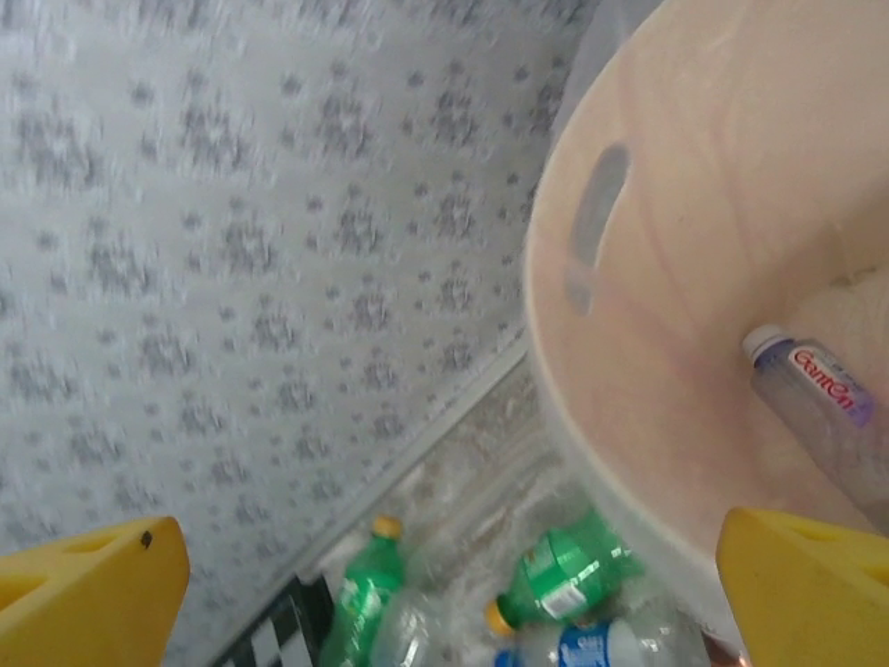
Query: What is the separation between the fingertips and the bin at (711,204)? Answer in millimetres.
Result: ~292 millimetres
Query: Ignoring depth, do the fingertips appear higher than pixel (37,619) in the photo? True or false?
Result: true
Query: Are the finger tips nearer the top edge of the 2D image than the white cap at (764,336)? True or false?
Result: false
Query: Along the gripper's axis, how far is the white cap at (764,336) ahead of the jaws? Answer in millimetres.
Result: ~288 millimetres
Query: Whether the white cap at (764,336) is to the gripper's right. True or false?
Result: true
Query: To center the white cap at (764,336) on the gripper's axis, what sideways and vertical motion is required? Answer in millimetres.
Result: 235 millimetres right and 99 millimetres down
